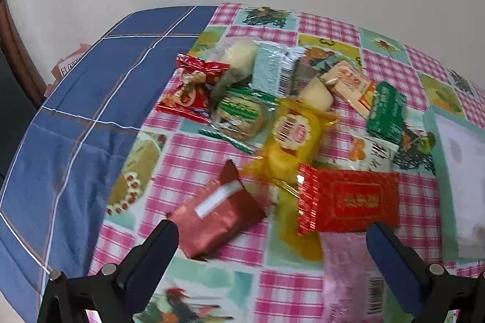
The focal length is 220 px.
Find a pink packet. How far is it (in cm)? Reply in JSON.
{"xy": [353, 284], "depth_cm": 14.3}
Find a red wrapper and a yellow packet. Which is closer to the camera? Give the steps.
Red wrapper: at (335, 200), depth ≈ 18.2 cm
Yellow packet: at (299, 128), depth ≈ 20.9 cm
Depths: 18.2 < 20.9
Closer: red wrapper
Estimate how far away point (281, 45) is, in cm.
24.7
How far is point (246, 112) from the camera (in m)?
0.24
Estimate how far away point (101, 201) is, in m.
0.19
